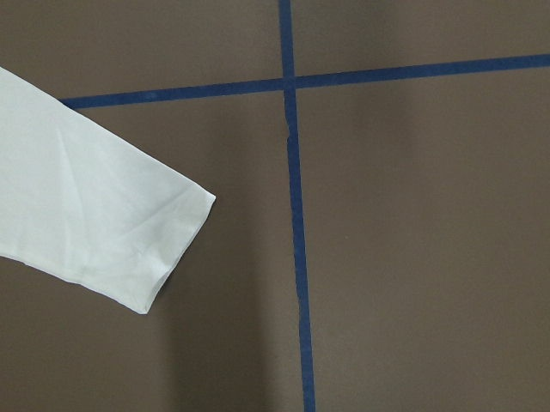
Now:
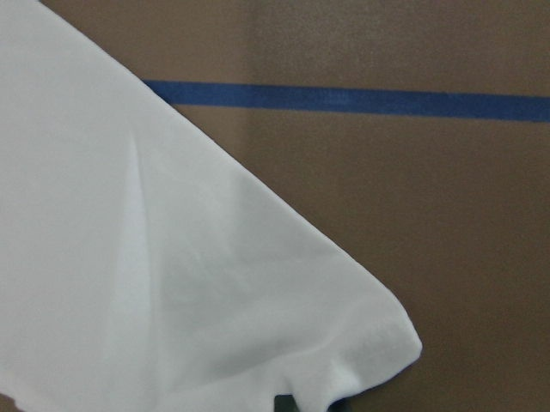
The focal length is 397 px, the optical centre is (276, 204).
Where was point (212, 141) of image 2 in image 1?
[96, 124]
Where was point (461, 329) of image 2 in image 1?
[221, 194]
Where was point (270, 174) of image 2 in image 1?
[126, 136]
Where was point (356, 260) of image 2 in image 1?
[171, 170]
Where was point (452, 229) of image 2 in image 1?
[211, 149]
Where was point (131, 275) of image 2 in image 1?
[69, 195]
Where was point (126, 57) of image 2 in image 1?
[48, 88]
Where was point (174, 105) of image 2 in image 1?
[75, 109]
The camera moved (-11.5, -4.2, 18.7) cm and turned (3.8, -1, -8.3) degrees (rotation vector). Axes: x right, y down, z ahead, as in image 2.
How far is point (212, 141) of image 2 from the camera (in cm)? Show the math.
In image 1: (96, 124)
Lens distortion: small
Without the rotation = (96, 124) rotated by (-3.8, 1, 8.3) degrees = (118, 127)
Shift in x = 118 - 212 = -94 px
Pixels from centre = 118 - 276 = -158 px
Depth = (focal length * move right - pixels from centre * move ahead) / shift = (397 * (-11.5) - (-158) * 18.7) / (-94) = (-4565.5 - (-2954.6)) / (-94) = -1610.9 / (-94) = 17.1 cm
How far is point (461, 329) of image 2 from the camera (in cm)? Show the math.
In image 1: (221, 194)
Lens distortion: small
Without the rotation = (221, 194) rotated by (-3.8, 1, 8.3) degrees = (228, 213)
Shift in x = 228 - 461 = -233 px
Pixels from centre = 228 - 276 = -48 px
Depth = (focal length * move right - pixels from centre * move ahead) / shift = (397 * (-11.5) - (-48) * 18.7) / (-233) = (-4565.5 - (-897.6)) / (-233) = -3667.9 / (-233) = 15.7 cm
